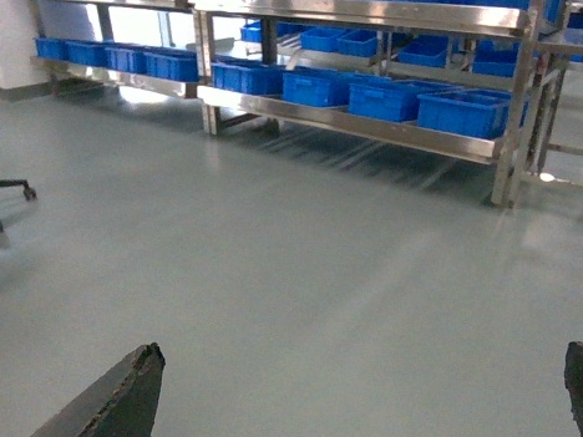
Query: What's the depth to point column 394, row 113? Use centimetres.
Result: 243 centimetres
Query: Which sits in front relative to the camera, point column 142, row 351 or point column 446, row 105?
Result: point column 142, row 351
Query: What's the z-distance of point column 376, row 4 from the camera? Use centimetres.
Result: 221 centimetres
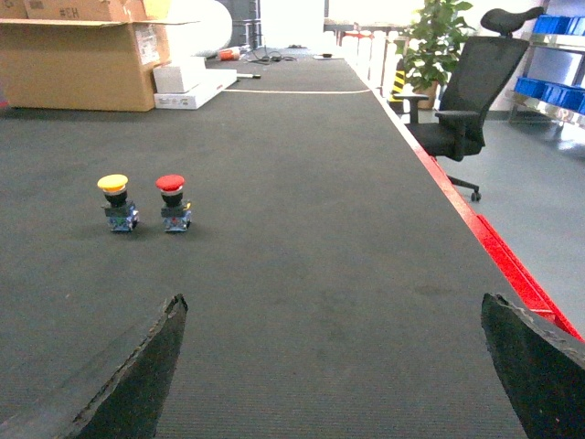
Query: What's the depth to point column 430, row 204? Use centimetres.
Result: 64 centimetres
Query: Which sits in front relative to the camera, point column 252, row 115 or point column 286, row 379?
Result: point column 286, row 379
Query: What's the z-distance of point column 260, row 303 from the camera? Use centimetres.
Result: 41 centimetres
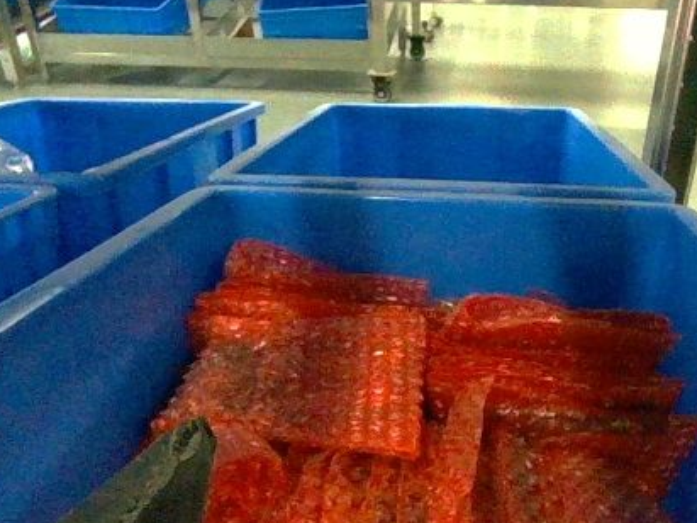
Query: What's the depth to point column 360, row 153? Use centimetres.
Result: 97 centimetres
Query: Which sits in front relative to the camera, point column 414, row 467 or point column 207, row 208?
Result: point column 414, row 467
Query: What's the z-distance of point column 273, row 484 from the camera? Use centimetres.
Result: 29 centimetres
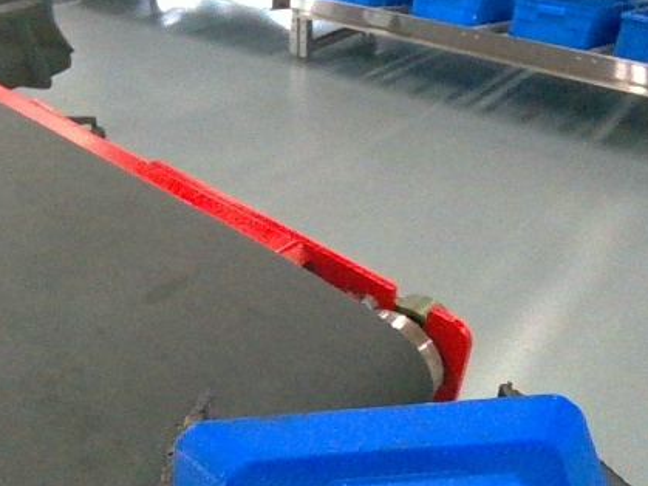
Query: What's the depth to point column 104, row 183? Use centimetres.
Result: 58 centimetres
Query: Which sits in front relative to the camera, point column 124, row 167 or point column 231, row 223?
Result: point column 231, row 223
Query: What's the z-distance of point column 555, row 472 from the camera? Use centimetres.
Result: 7 centimetres
